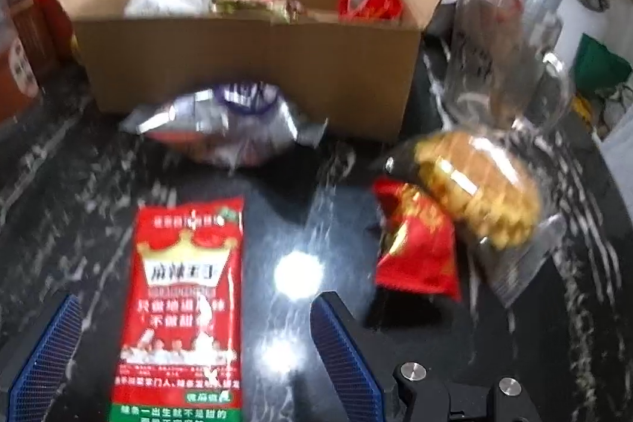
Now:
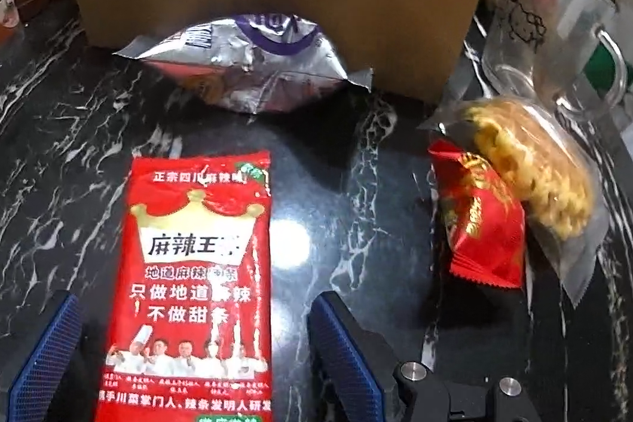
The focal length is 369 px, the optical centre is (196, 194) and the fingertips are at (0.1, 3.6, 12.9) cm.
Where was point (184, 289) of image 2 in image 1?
[176, 303]
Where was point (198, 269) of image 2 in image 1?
[187, 288]
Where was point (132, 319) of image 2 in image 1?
[139, 325]
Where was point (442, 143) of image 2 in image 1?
[383, 180]
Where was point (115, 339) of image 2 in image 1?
[127, 340]
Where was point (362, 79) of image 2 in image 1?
[314, 135]
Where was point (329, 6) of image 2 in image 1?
[292, 69]
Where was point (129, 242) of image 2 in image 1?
[136, 271]
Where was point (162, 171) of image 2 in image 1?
[161, 217]
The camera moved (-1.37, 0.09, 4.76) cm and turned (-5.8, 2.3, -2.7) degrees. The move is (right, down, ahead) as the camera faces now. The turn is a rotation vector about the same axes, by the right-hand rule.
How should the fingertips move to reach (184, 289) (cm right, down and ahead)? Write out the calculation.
In image 1: (176, 303)
Lens distortion: too large to triangulate
Depth by eye ≈ 11.9 cm
Right of the camera = (x - centre x) * depth / focal length = (184 - 196) * 11.9 / 369 = -0.4 cm
Down from the camera = (y - centre y) * depth / focal length = (289 - 194) * 11.9 / 369 = 3.1 cm
From the fingertips = (right, down, depth) - fingertips = (-0.4, 3.1, 11.9) - (0.1, 3.6, 12.9) = (-0.5, -0.5, -1.0) cm
Between the fingers? yes
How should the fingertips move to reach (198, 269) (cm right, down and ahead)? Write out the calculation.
In image 1: (187, 288)
Lens distortion: small
With the camera's turn undone = (187, 288) rotated by (5.8, -2.3, 2.7) degrees = (169, 248)
Disparity in x = 169 - 198 = -29 px
Pixels from centre = 169 - 196 = -27 px
Depth = (focal length * move right - pixels from centre * move ahead) / disparity = (369 * (-1.37) - (-27) * 4.76) / (-29) = (-505.53 - (-128.52)) / (-29) = -377.01 / (-29) = 13.0 cm
Right of the camera = (x - centre x) * depth / focal length = (198 - 196) * 13.0 / 369 = 0.1 cm
Down from the camera = (y - centre y) * depth / focal length = (269 - 194) * 13.0 / 369 = 2.6 cm
From the fingertips = (right, down, depth) - fingertips = (0.1, 2.6, 13.0) - (0.1, 3.6, 12.9) = (0.0, -1.0, 0.1) cm
Between the fingers? yes
